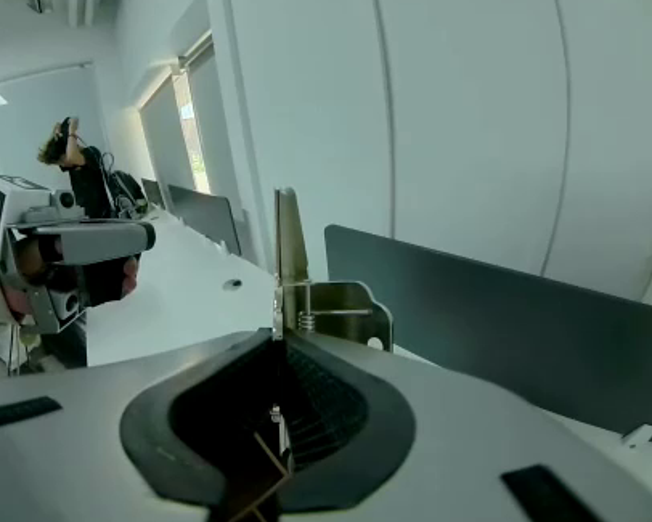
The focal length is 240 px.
Prompt: Does the point at <169, 161> lie farther from the camera than the point at <389, 103>? Yes or no?
Response: Yes.

Prompt: How far is the point at <114, 68> from me, looking through this camera?
Response: 51.4 in.

Prompt: Of the two, the point at <260, 207> and the point at <431, 187>, which is closest to the camera?
Response: It looks like the point at <431, 187> is nearer.

